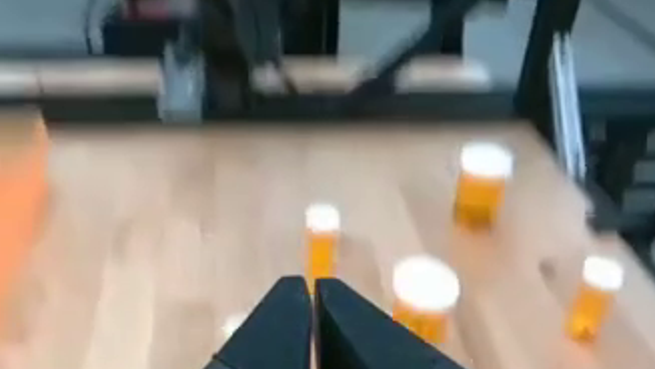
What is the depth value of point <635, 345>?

roughly 0.515 metres

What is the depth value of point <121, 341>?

roughly 0.471 metres

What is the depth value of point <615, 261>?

roughly 0.600 metres

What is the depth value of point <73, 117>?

roughly 0.727 metres

